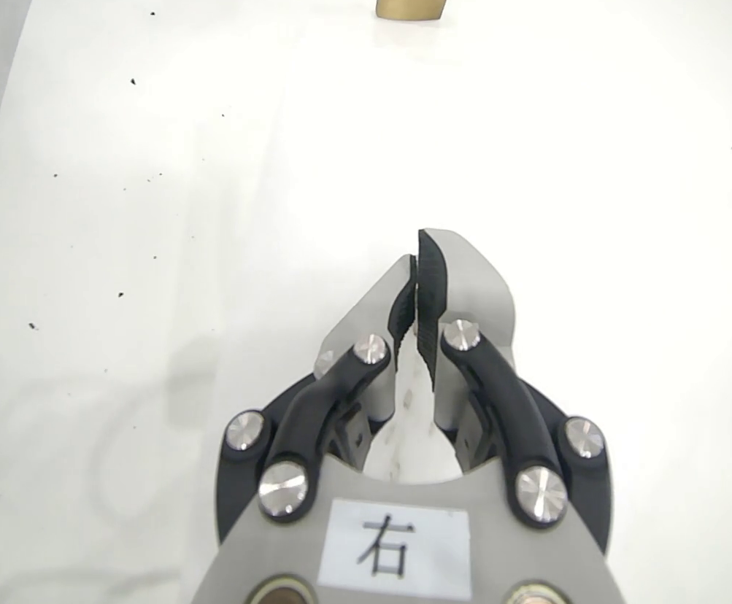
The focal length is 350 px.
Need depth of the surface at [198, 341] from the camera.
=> 16.9 centimetres.
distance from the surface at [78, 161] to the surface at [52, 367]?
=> 10.2 centimetres.
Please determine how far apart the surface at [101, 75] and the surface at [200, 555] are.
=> 24.5 centimetres.
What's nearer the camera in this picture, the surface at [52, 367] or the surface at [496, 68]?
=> The surface at [52, 367].
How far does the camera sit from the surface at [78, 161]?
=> 17.4 centimetres.
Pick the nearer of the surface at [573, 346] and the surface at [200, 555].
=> The surface at [200, 555].
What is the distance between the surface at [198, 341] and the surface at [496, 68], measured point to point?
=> 23.9 centimetres.
